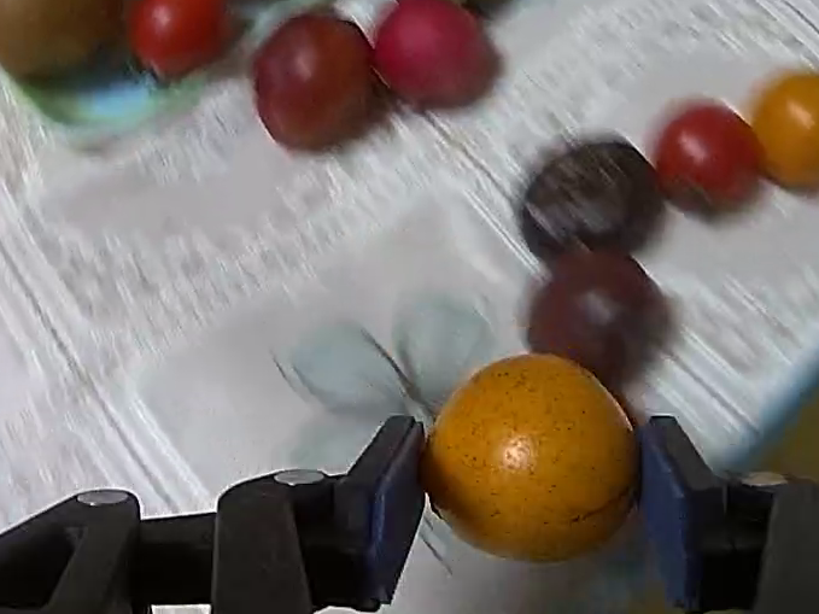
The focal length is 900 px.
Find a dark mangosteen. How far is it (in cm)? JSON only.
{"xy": [589, 197], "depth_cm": 25.2}
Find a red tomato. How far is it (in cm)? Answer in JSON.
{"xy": [705, 155], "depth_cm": 25.7}
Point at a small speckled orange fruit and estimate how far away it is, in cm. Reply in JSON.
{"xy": [527, 457], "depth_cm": 13.3}
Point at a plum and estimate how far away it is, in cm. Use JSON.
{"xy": [595, 313], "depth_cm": 22.2}
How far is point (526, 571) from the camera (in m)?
0.207
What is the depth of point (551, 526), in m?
0.132
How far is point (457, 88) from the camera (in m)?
0.273
